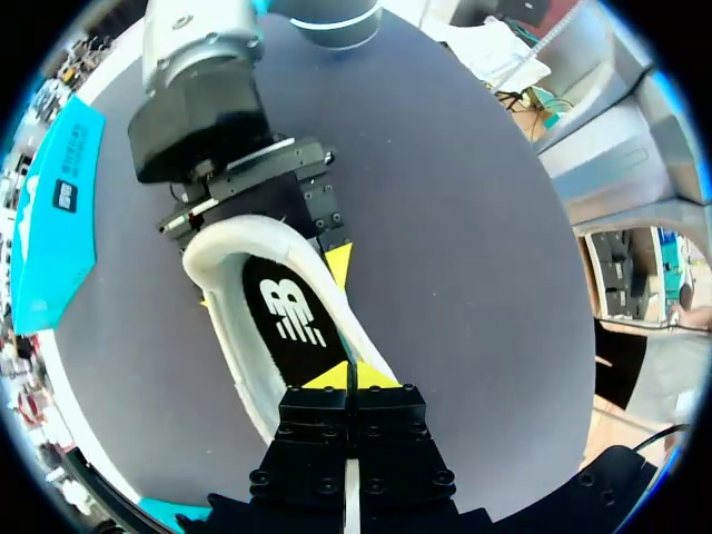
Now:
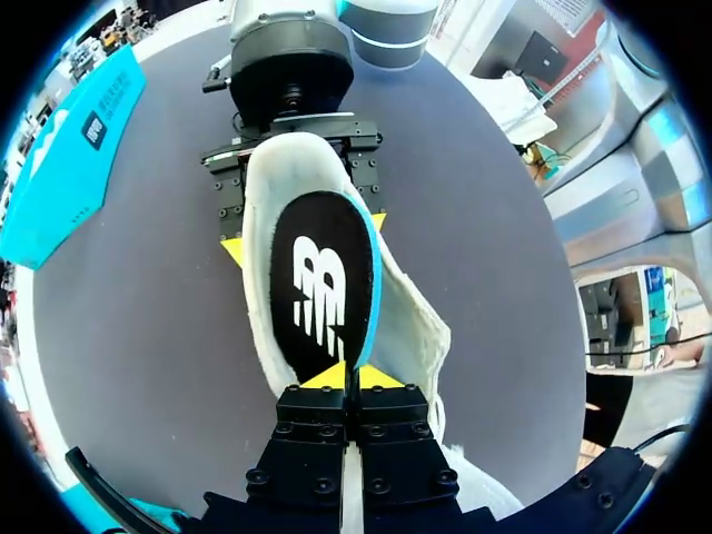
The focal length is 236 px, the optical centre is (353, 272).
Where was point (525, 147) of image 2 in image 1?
[520, 93]
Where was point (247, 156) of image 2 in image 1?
[198, 218]
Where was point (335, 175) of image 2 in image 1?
[271, 249]
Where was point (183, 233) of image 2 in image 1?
[172, 282]
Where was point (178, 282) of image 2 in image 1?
[181, 328]
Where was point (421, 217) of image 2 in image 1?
[399, 220]
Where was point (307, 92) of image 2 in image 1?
[221, 153]
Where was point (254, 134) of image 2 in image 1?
[198, 190]
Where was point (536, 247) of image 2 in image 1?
[536, 225]
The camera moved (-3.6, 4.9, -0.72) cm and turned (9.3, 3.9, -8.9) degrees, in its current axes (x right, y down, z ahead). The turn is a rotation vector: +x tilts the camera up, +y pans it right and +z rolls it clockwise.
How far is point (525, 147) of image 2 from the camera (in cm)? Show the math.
Match in image 1: (520, 93)
Lens distortion: too large to triangulate
Estimated depth ≈ 88.6 cm
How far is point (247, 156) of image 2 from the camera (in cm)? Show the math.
Match in image 1: (198, 218)
Lens distortion: too large to triangulate
Estimated depth ≈ 13.9 cm
